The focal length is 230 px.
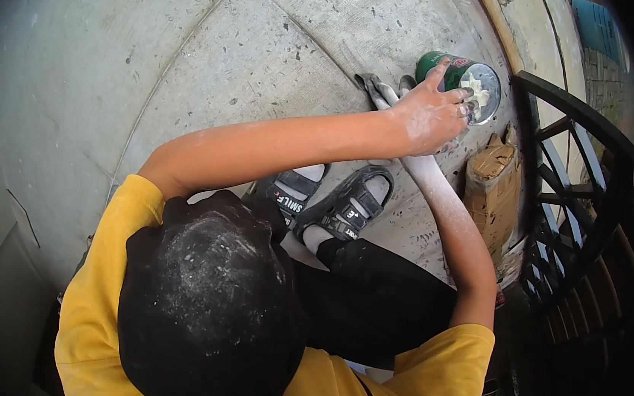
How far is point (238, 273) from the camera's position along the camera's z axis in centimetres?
9.8

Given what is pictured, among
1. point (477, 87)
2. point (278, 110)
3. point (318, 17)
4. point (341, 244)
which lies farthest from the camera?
point (341, 244)

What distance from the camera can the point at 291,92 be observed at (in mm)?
380

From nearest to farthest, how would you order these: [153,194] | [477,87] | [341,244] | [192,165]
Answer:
[153,194], [192,165], [477,87], [341,244]

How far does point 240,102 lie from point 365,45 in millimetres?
247

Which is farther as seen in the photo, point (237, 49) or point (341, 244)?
point (341, 244)

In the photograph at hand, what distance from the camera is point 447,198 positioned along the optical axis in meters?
0.326

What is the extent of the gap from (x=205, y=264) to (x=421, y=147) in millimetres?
237

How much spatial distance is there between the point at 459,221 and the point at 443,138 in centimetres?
14.0

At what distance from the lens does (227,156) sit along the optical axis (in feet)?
0.631

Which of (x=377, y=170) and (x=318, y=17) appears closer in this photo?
(x=318, y=17)

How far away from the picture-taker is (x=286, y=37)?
31.8cm

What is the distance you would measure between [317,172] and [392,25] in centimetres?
31.9

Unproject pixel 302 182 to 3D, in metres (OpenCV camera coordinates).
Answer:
(-0.027, -0.029, 0.439)

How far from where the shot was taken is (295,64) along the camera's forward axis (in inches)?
13.76

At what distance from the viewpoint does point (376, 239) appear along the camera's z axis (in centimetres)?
64.9

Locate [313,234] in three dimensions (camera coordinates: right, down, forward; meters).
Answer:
(-0.008, 0.081, 0.514)

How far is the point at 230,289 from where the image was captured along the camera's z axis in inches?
3.49

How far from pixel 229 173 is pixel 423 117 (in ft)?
0.686

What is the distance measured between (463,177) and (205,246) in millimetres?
611

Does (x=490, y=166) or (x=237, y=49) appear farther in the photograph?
(x=490, y=166)

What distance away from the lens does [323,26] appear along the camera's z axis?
311 mm

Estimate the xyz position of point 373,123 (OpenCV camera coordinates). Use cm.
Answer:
(5.6, -7.2, 21.4)
